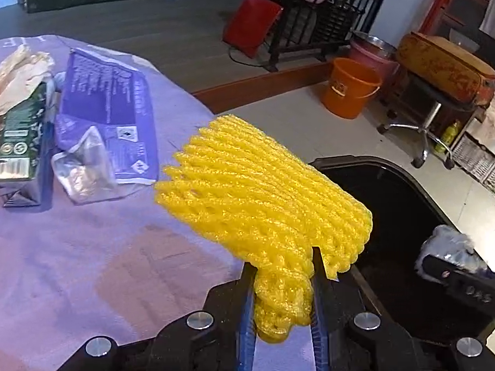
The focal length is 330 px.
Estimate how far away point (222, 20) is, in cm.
204.1
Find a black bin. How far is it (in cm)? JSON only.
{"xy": [393, 201], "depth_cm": 48.5}
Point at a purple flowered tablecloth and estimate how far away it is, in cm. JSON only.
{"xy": [12, 298], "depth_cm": 15.1}
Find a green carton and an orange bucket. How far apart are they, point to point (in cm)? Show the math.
Green carton: at (20, 147), depth ≈ 20.8 cm
Orange bucket: at (350, 86), depth ≈ 170.4 cm
Offset in the image plane ≈ 71.1 cm
Depth offset = 170.4 - 20.8 = 149.6 cm
Straight-line distance = sqrt(offset in the image plane^2 + depth offset^2) = sqrt(71.1^2 + 149.6^2) = 165.6 cm
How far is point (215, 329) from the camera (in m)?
0.073
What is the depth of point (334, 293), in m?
0.090
